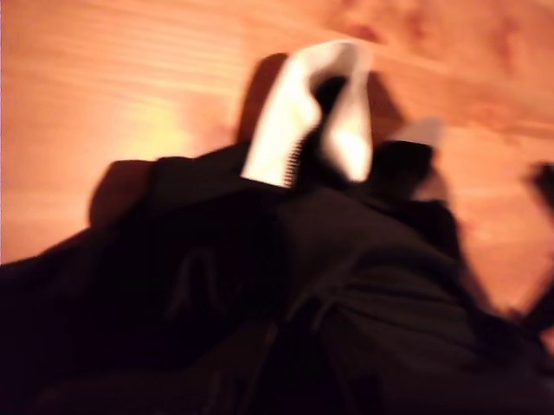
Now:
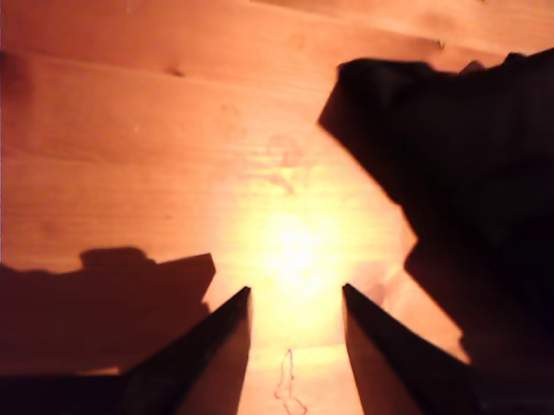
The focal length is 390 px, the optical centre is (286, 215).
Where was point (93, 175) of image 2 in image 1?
out of view
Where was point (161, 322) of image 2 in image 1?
out of view
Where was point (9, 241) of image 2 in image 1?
out of view
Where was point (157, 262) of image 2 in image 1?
out of view
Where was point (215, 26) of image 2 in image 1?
out of view
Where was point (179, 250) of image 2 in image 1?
out of view
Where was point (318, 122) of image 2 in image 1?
out of view
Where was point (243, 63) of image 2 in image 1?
out of view
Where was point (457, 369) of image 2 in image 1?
on the gripper
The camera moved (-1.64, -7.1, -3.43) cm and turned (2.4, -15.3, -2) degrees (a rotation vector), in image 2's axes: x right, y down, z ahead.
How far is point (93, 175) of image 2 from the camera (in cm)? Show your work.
Same point in image 1: out of view, so can't triangulate
Depth ≈ 18.3 cm
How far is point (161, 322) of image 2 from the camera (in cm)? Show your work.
Same point in image 1: out of view, so can't triangulate
Depth ≈ 18.9 cm
